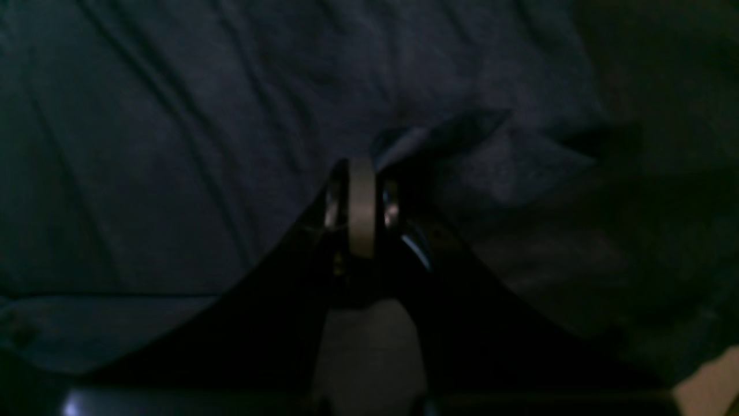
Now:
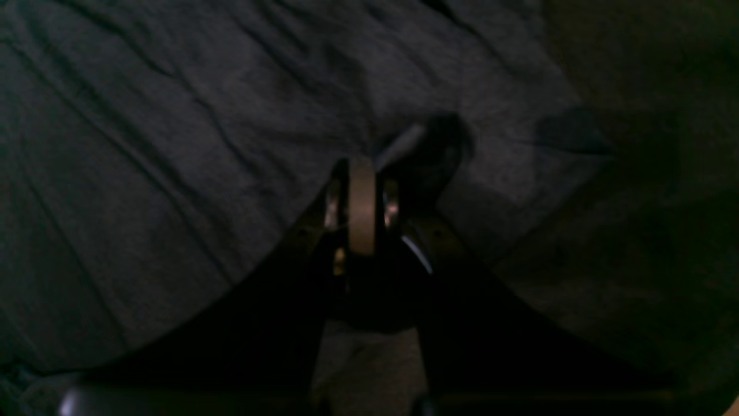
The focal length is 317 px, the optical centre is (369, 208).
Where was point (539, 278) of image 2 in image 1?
[528, 227]
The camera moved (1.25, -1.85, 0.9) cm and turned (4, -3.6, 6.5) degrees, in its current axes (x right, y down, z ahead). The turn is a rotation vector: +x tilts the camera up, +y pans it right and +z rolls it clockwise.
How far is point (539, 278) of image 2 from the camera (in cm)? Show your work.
Same point in image 1: (528, 227)
Lens distortion: small
Without the rotation = (528, 227) rotated by (-4, 3.6, -6.5) degrees = (557, 230)
Parallax in y = 230 - 278 = -48 px
Pixels from centre = 230 - 208 = 22 px
Depth = (focal length * move down - pixels from centre * move ahead) / parallax = (317 * (-1.85) - 22 * 0.9) / (-48) = (-586.45 - 19.8) / (-48) = -606.25 / (-48) = 12.6 cm
